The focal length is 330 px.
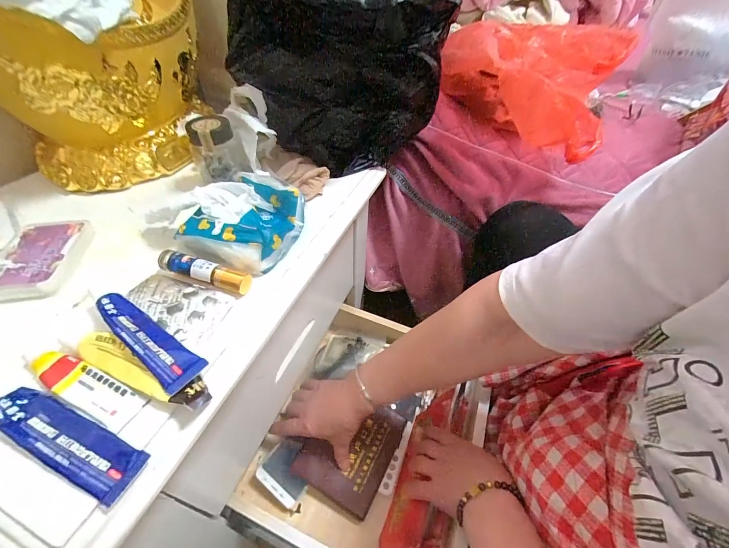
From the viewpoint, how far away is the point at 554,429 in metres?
0.315

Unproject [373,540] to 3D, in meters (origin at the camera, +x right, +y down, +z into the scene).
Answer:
(0.012, 0.342, 0.419)

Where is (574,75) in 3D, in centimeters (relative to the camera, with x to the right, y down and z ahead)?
(35.5, -33.5, 55.0)

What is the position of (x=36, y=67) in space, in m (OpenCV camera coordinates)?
(-0.291, -0.183, 0.289)

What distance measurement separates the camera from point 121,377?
8.79 inches

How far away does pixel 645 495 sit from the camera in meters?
0.186

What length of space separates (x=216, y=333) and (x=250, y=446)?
31.7 centimetres

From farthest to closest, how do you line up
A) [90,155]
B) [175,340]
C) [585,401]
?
1. [90,155]
2. [585,401]
3. [175,340]

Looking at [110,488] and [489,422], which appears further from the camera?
[489,422]

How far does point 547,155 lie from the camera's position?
1.645ft

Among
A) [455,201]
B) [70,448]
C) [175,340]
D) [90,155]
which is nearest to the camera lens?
[70,448]

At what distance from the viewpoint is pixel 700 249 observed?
18.5 centimetres

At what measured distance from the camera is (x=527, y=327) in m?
0.278

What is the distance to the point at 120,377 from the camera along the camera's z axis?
22.4 centimetres

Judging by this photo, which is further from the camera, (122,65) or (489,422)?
(489,422)

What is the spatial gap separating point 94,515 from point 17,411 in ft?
0.278

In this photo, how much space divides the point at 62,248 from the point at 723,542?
1.609 ft

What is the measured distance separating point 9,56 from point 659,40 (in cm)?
102.9

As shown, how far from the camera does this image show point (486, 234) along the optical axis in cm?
52.5

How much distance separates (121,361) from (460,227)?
47.1 centimetres

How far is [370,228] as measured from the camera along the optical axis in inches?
22.82

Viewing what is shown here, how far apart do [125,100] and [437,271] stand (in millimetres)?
503

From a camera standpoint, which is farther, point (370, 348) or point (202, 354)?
point (370, 348)
